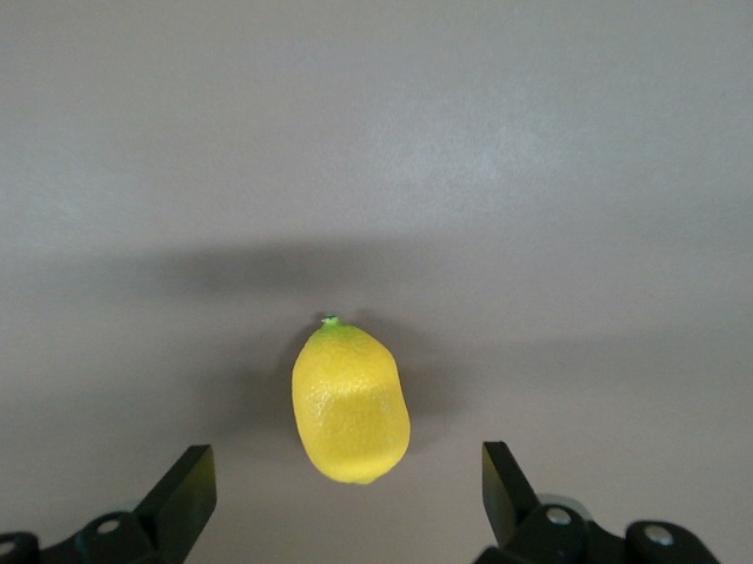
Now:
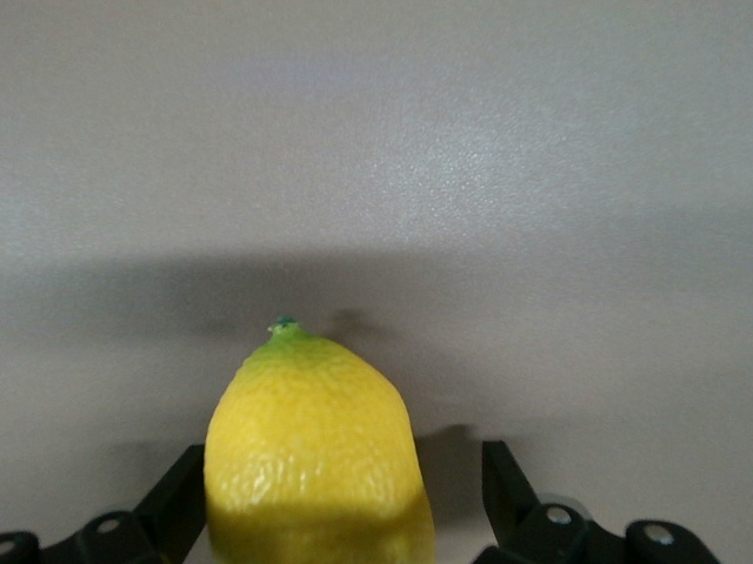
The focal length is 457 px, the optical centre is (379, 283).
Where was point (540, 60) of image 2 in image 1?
[474, 163]
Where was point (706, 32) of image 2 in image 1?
[570, 148]
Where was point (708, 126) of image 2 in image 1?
[572, 200]
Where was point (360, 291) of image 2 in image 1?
[370, 296]
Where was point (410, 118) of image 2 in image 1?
[399, 196]
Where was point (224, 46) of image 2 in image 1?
[292, 156]
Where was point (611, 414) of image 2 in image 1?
[517, 366]
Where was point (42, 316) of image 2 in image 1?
[186, 310]
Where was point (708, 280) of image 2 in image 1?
[574, 289]
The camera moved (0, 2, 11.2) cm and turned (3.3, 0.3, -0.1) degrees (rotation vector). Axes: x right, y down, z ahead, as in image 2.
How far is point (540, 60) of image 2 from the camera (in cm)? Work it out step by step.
Same point in image 1: (474, 163)
Lens distortion: small
With the camera's turn undone = (474, 163) rotated by (-3.3, -0.3, 0.1) degrees = (470, 191)
Shift in y = 191 - 60 = 131 px
Pixels from centre = 191 - 283 = -92 px
Depth = (focal length * move down - pixels from centre * move ahead) / shift = (457 * 2 - (-92) * 11.2) / 131 = (914 - (-1030.4)) / 131 = 1944.4 / 131 = 14.8 cm
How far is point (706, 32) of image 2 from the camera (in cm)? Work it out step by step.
Same point in image 1: (570, 148)
Lens distortion: small
With the camera's turn undone = (570, 148) rotated by (-3.3, -0.3, 0.1) degrees = (565, 177)
Shift in y = 177 - 32 = 145 px
Pixels from centre = 177 - 283 = -106 px
Depth = (focal length * move down - pixels from centre * move ahead) / shift = (457 * 2 - (-106) * 11.2) / 145 = (914 - (-1187.2)) / 145 = 2101.2 / 145 = 14.5 cm
